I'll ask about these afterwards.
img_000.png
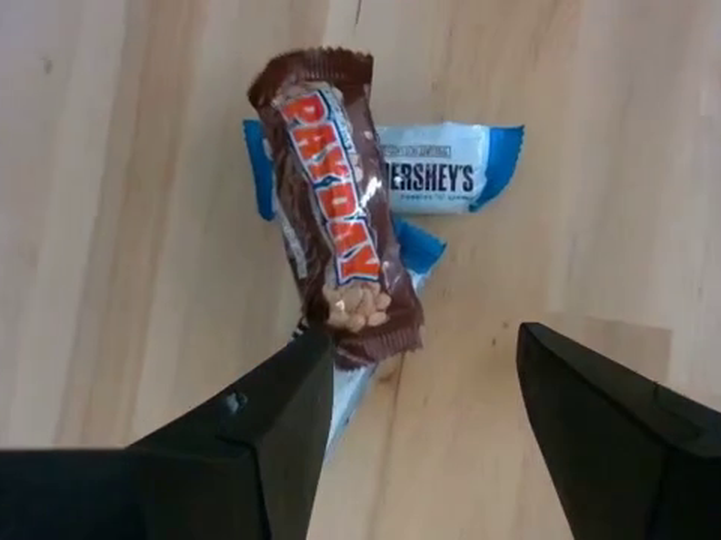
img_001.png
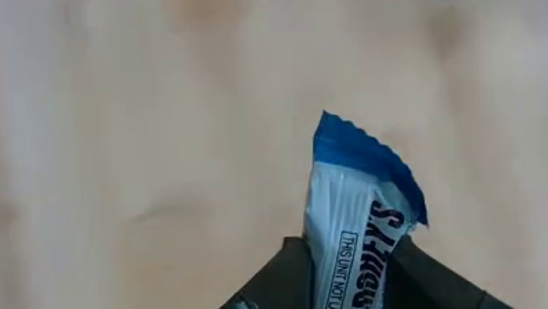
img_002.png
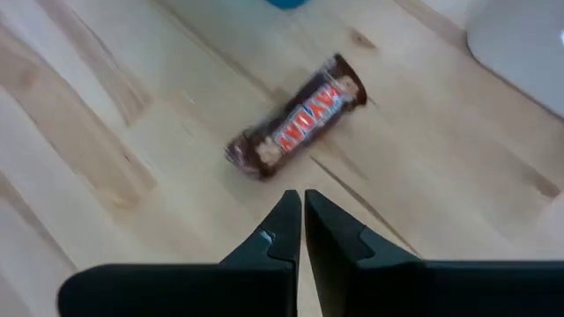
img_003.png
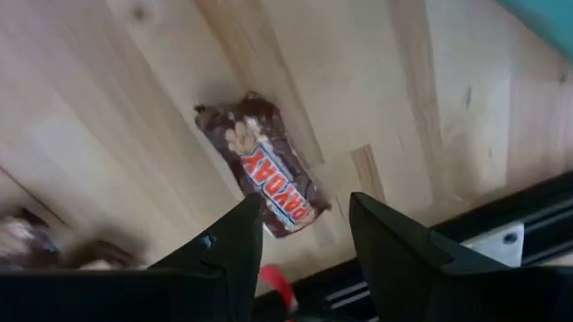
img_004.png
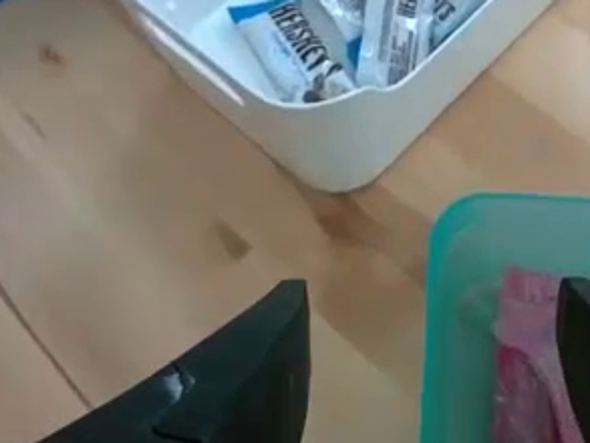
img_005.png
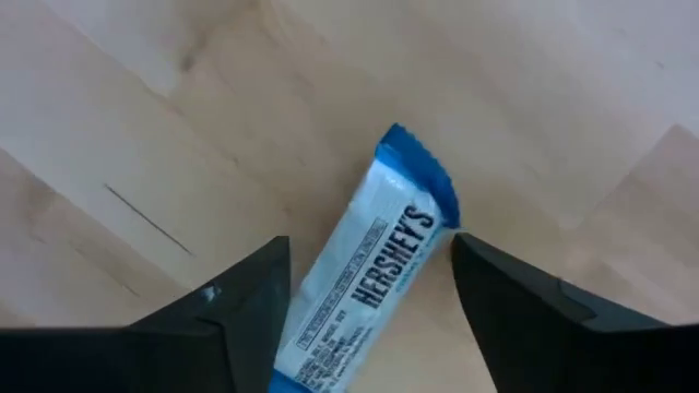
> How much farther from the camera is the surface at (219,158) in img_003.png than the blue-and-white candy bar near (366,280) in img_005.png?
0.068m
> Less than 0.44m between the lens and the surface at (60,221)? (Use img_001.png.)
yes
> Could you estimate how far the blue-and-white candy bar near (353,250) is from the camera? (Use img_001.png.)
0.096m
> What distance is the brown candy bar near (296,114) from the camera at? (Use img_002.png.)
0.180m
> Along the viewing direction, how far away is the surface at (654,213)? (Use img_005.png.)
0.108m
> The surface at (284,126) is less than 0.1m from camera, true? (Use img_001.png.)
no
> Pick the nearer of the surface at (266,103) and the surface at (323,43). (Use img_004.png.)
the surface at (266,103)
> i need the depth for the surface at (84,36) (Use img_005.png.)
0.110m
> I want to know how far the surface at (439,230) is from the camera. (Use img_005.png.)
0.099m
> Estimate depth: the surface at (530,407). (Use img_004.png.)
0.210m
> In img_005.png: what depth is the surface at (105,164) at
0.115m
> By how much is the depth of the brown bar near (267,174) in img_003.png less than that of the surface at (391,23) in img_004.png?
0.130m
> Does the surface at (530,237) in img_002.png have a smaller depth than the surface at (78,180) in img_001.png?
yes
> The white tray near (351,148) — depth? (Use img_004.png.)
0.245m
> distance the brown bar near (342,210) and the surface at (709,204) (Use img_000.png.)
0.126m
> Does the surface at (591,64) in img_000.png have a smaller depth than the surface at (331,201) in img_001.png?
no
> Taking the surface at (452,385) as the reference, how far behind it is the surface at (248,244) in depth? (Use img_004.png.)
0.046m
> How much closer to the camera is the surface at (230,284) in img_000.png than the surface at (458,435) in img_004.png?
0.054m
